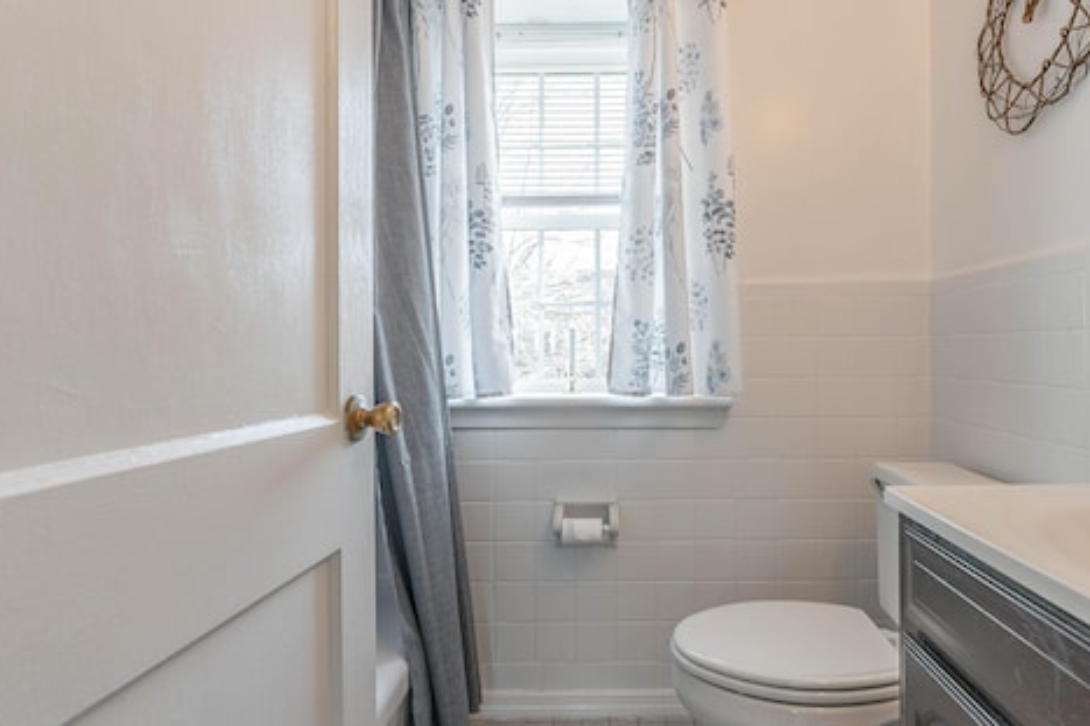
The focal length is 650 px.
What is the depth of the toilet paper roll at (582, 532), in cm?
166.8
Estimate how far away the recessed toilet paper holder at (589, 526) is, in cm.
170.4
